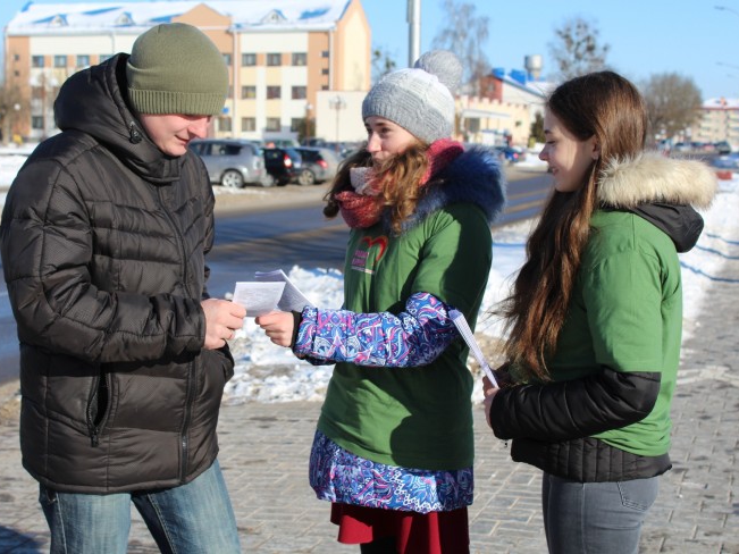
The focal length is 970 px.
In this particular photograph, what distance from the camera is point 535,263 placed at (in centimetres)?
250

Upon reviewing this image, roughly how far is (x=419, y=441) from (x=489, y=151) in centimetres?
90

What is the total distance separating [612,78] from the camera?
7.81ft

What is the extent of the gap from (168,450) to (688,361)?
21.4 feet

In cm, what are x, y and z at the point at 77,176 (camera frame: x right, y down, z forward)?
(-70, -24, 232)

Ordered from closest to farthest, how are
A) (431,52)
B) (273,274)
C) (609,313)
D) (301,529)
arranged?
(609,313)
(273,274)
(431,52)
(301,529)

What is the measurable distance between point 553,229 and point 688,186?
33 cm

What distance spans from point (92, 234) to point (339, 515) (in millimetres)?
1177

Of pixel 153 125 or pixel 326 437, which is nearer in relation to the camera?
pixel 153 125

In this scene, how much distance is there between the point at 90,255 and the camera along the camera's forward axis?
2329 millimetres

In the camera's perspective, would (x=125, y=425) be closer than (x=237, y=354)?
Yes

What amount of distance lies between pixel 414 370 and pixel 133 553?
201 cm

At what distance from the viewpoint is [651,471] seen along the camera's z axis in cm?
236

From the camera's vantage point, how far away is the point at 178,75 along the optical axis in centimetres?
243

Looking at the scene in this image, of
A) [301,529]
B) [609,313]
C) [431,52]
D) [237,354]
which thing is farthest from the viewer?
[237,354]

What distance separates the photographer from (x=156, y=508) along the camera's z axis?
263 centimetres

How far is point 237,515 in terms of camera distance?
463 cm

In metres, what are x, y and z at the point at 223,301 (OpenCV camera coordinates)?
(-0.38, 0.06, 2.49)

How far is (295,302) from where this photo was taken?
2.78m

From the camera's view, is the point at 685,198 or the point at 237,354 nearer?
the point at 685,198

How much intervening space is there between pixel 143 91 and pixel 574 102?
1070 millimetres

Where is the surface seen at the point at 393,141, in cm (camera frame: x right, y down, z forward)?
(7, -40, 286)

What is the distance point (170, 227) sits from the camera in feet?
8.21
